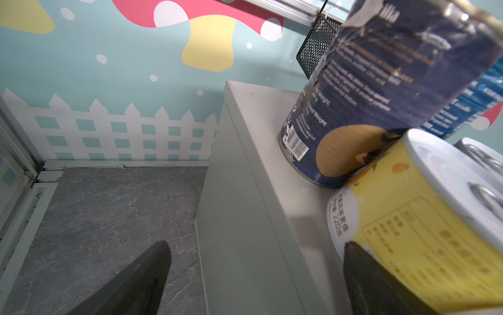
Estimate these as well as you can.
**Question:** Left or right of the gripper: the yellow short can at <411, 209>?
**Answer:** right

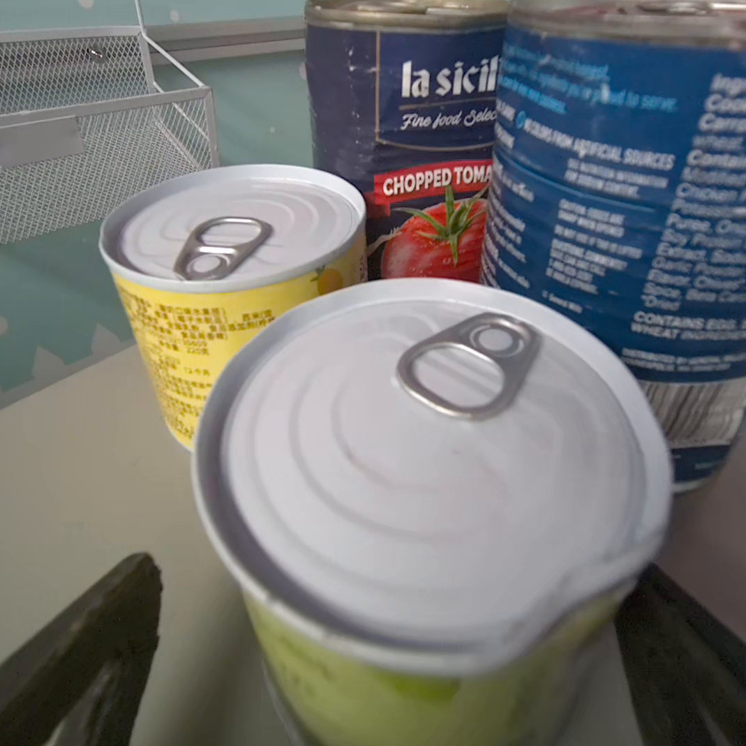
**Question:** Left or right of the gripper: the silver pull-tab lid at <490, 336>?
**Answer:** right

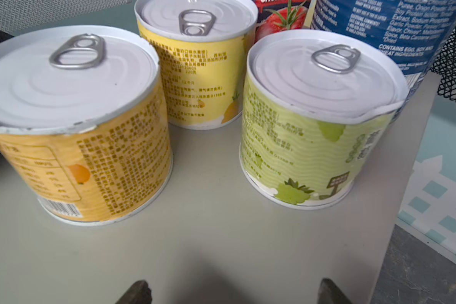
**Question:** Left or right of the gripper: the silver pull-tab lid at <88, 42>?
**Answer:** left

